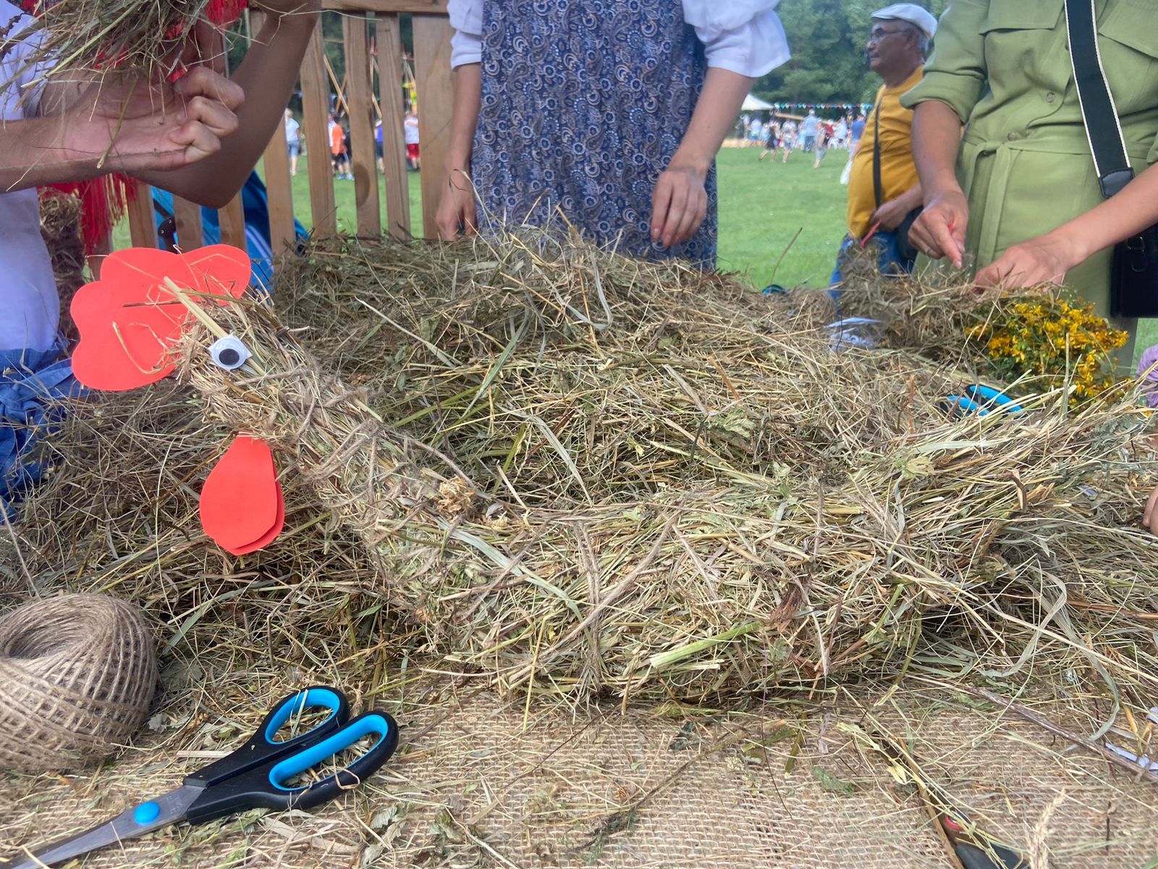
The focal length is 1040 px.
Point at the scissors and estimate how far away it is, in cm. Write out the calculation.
Location: (980, 402)
Endpoints: (941, 403), (1024, 408)
Size in pixels = sqrt((1024 - 941)^2 + (408 - 403)^2) = 83 px
Physical size: about 9.7 cm
Depth = focal length * physical size / size in pixels = 1040 * 9.7 / 83 = 121.5 cm
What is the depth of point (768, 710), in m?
0.951
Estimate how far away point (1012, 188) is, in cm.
161.2
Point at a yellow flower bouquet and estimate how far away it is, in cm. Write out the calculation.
Location: (1051, 345)
Endpoints: (970, 327), (1115, 365)
Size in pixels = sqrt((1115 - 970)^2 + (365 - 327)^2) = 150 px
Physical size: about 19.1 cm
Depth = focal length * physical size / size in pixels = 1040 * 19.1 / 150 = 132.4 cm
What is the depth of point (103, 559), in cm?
110.2
